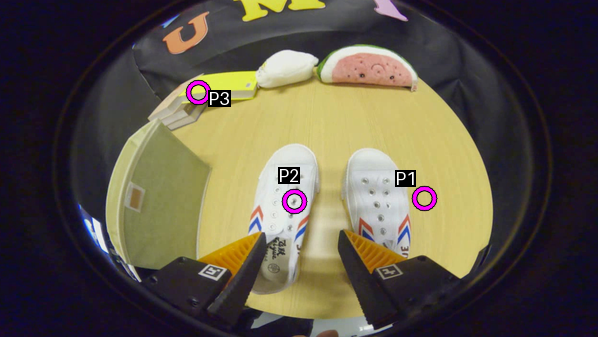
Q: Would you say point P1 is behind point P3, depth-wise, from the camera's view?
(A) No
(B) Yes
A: (A) No
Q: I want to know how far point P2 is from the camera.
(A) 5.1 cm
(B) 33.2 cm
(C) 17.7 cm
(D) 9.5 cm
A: (C) 17.7 cm
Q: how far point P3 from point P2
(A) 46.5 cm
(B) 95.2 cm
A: (A) 46.5 cm
